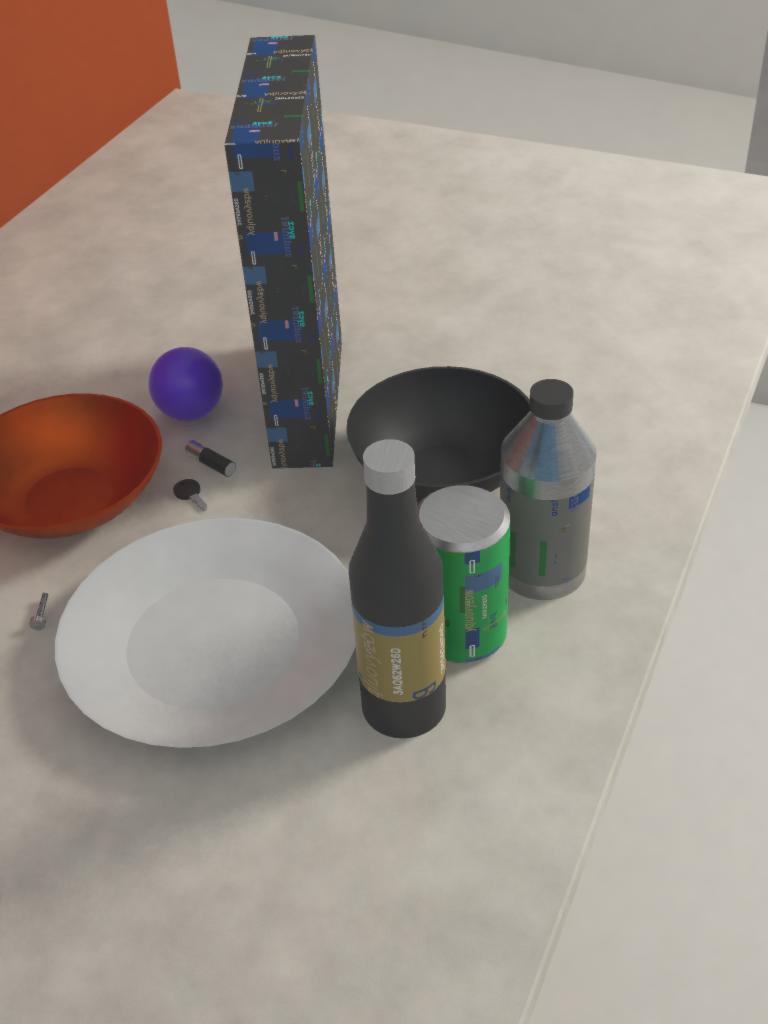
<question>Depth to the plate at (206, 633), please. (Unit: centimeters) Answer in JSON.</question>
<answer>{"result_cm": 92.6}</answer>
<question>closest to cam between the battery at (210, 458) and the box at (287, 246)? Answer in JSON.</question>
<answer>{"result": "box"}</answer>
<question>What distance is the bolt at (39, 619) from the camera at, in centimeters? Answer in JSON.</question>
<answer>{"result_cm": 93.6}</answer>
